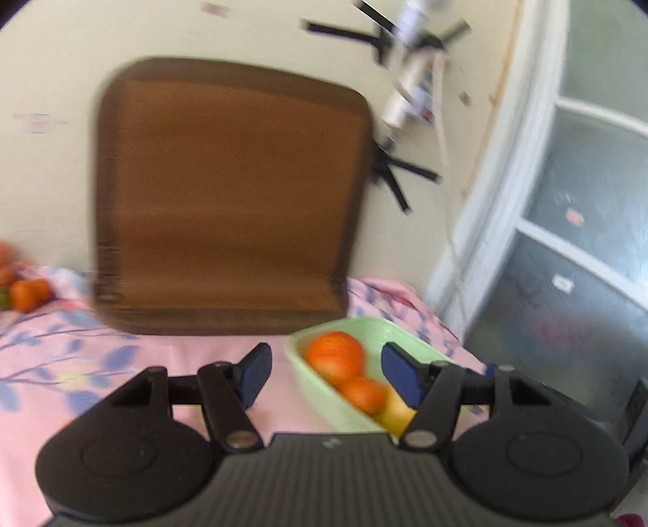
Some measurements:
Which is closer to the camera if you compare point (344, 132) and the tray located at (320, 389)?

The tray located at (320, 389).

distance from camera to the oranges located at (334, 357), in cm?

26.6 centimetres.

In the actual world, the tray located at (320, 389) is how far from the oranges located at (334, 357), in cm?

3.2 centimetres.

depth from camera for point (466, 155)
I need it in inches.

21.2 inches.

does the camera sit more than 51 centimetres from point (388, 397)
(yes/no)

No.

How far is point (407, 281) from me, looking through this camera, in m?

0.621 metres.

